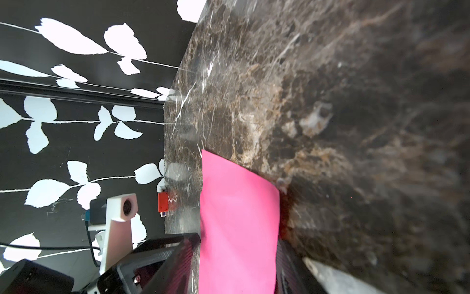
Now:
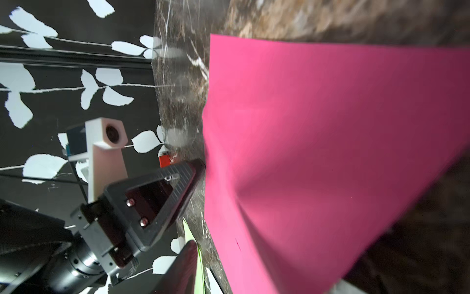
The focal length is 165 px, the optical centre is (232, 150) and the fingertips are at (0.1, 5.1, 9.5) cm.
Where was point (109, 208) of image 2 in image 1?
[119, 283]
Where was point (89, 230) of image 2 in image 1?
out of view
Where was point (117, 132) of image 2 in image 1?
[130, 204]
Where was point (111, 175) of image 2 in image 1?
[121, 243]
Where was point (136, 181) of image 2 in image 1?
[144, 260]
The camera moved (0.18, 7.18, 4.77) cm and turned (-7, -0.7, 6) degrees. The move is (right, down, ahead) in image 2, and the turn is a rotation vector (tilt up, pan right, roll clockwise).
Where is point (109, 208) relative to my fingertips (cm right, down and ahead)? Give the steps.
Match in image 1: (119, 283)
Lens distortion: small, but non-square pixels can throw off triangulation
Estimated depth ≈ 14.9 cm
Right of the camera ≈ -11.2 cm
Down from the camera ≈ 4.8 cm
From the fingertips = (right, down, depth) - fingertips = (-11.2, 4.8, 14.9) - (0.1, 5.1, 9.5) = (-11.3, -0.3, 5.4) cm
Between the fingers? no
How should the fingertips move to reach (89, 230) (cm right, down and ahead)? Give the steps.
Match in image 1: out of view, so can't triangulate
Estimated depth ≈ 13.4 cm
Right of the camera ≈ -11.7 cm
Down from the camera ≈ 6.1 cm
From the fingertips = (right, down, depth) - fingertips = (-11.7, 6.1, 13.4) - (0.1, 5.1, 9.5) = (-11.8, 1.0, 3.9) cm
Between the fingers? no
